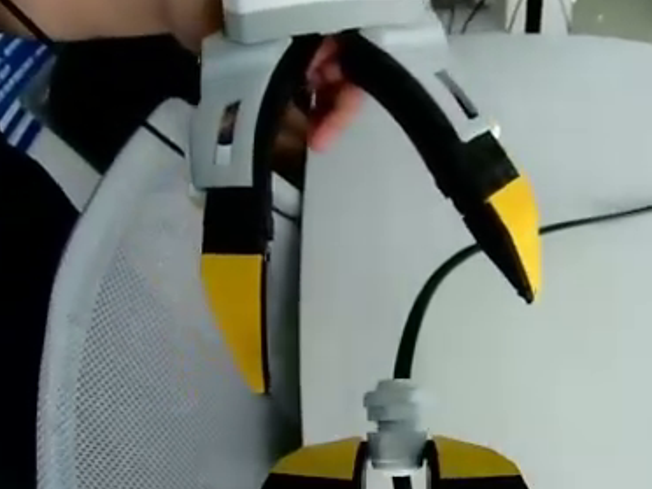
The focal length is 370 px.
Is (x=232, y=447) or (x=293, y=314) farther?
(x=293, y=314)

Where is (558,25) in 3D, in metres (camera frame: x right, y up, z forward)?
(1.134, 1.164, 1.386)

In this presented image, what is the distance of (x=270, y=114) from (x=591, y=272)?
272 mm

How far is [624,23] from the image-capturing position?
155.2cm

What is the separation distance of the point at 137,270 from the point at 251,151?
172 mm

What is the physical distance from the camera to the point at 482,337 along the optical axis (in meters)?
0.250

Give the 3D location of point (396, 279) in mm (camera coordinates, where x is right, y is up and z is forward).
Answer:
(57, -28, 295)

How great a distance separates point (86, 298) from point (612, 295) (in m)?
0.391

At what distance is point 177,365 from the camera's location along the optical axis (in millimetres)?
244

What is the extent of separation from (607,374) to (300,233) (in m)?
0.299

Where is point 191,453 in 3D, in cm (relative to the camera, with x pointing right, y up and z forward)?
(-10.2, -14.6, 22.4)

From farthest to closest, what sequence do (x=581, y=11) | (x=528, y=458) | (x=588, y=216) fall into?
(x=581, y=11) > (x=588, y=216) > (x=528, y=458)

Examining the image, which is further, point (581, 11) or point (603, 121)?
point (581, 11)

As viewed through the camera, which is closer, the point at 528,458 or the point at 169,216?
the point at 528,458

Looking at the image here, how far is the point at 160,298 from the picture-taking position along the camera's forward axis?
0.251 m

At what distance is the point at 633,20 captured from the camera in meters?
1.563

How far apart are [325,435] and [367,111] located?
346mm

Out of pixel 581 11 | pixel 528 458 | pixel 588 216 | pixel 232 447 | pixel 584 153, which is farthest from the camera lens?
pixel 581 11

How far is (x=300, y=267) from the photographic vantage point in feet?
1.138

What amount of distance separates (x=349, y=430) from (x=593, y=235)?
260 millimetres

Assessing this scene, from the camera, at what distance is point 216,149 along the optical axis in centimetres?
12.2

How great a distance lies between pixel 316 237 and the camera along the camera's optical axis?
13.38 inches

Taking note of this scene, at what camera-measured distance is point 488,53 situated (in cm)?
43.2
